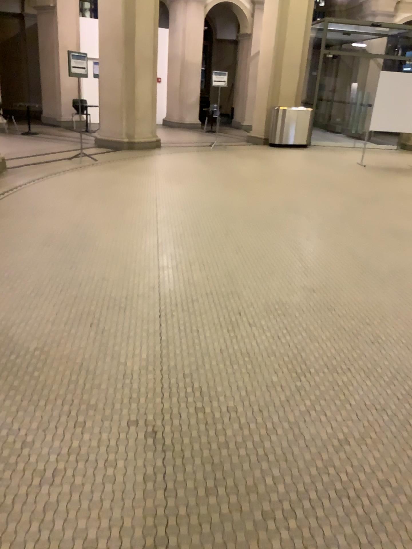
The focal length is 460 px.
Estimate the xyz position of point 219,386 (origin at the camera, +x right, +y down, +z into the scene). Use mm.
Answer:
(71, 613, 2396)

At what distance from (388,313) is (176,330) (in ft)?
5.13

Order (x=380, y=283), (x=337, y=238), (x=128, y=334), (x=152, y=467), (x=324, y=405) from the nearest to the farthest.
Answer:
1. (x=152, y=467)
2. (x=324, y=405)
3. (x=128, y=334)
4. (x=380, y=283)
5. (x=337, y=238)

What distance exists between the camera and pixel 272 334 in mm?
2939

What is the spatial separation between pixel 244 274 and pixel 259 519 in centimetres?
234

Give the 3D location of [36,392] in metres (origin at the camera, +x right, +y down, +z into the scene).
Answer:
(-0.82, 0.61, 2.25)

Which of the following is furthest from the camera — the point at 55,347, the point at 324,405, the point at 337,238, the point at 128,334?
the point at 337,238

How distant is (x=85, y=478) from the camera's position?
1.79 m

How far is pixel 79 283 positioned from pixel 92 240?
980 millimetres

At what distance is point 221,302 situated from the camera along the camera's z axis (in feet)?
10.9

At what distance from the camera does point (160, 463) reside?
188cm

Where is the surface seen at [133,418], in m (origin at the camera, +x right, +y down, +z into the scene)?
(-0.33, 0.69, 2.12)

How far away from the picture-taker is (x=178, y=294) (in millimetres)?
3422

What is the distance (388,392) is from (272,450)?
82 centimetres

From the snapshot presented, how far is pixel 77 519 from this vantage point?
63.7 inches

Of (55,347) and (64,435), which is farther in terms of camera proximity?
(55,347)

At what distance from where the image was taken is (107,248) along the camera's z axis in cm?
420

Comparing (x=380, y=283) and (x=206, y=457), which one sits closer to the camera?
(x=206, y=457)

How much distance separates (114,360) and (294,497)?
1221 mm

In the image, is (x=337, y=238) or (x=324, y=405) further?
(x=337, y=238)

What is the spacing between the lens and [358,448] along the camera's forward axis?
2037mm

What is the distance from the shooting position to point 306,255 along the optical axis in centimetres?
434

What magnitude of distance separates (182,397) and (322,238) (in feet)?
9.95
